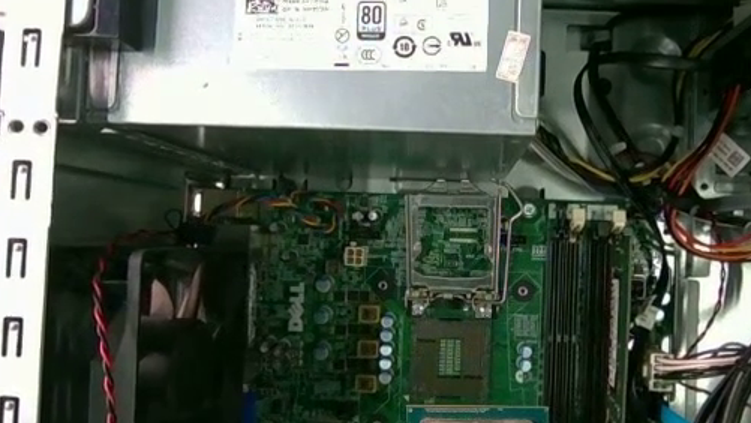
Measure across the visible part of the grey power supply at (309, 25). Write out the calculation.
Physical size ≈ 11.7 cm
Opposite edges: (157, 24), (536, 28)
Size in the image = √((536 - 157)² + (28 - 24)²) = 379 px
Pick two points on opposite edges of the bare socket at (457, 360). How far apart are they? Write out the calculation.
Physical size ≈ 4.1 cm
Opposite edges: (413, 359), (491, 361)
Size in the image = √((491 - 413)² + (361 - 359)²) = 78 px
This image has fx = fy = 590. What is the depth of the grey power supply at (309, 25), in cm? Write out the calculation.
Depth = focal length × physical size / size in the image = 590 × 11.7 / 379 = 18.2 cm
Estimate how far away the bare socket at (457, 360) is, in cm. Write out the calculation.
Depth = focal length × physical size / size in the image = 590 × 4.1 / 78 = 31.0 cm
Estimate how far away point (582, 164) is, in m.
0.311
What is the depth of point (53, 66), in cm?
16.7
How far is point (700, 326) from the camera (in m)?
0.326
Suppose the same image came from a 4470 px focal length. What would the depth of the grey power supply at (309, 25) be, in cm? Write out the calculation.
Depth = focal length × physical size / size in the image = 4470 × 11.7 / 379 = 138.0 cm
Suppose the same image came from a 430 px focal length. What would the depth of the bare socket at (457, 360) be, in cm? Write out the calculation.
Depth = focal length × physical size / size in the image = 430 × 4.1 / 78 = 22.6 cm
